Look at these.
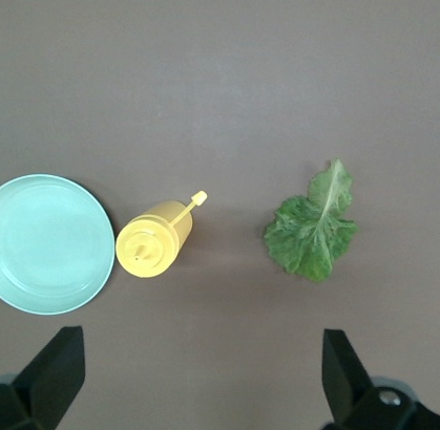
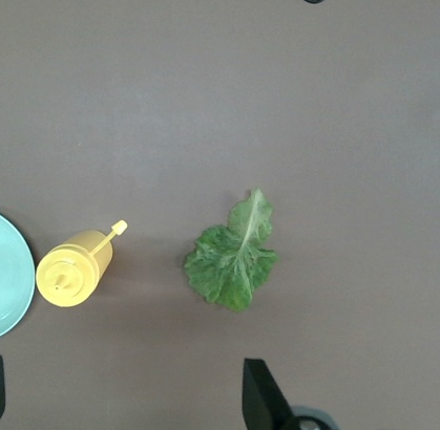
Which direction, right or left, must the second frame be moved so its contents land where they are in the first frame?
right
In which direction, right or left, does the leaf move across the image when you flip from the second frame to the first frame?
right
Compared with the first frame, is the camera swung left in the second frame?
no
